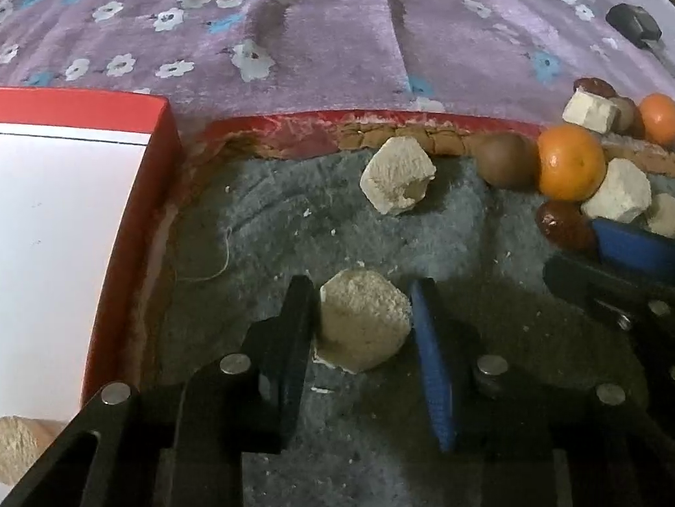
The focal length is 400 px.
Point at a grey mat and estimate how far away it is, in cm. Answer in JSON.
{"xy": [301, 228], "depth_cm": 13.7}
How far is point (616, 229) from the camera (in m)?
0.140
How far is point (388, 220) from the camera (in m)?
0.147
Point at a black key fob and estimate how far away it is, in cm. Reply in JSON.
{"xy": [632, 21], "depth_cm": 28.5}
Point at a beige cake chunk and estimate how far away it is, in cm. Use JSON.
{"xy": [362, 325], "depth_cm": 10.9}
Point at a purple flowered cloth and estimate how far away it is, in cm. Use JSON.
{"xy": [301, 33], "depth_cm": 21.1}
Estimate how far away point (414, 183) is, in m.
0.143
